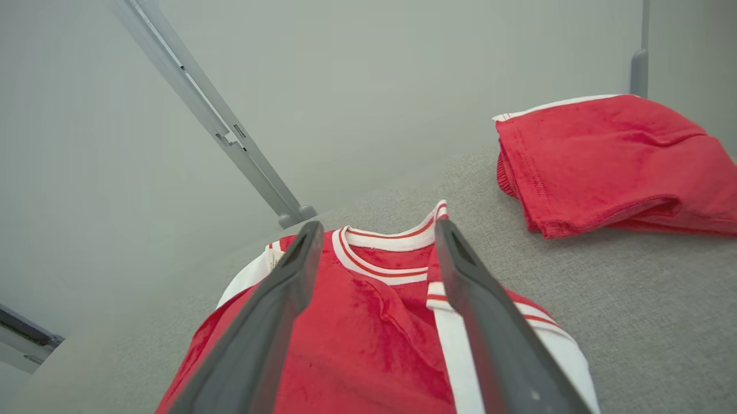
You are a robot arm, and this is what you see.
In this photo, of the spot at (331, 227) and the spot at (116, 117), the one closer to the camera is the spot at (331, 227).
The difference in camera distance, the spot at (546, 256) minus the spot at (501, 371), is 16.4 cm.
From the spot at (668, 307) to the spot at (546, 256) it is 7.6 cm.
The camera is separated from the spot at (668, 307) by 16.6 cm.
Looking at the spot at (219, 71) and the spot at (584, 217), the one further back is the spot at (219, 71).
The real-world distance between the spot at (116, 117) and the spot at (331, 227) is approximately 63.0 cm.
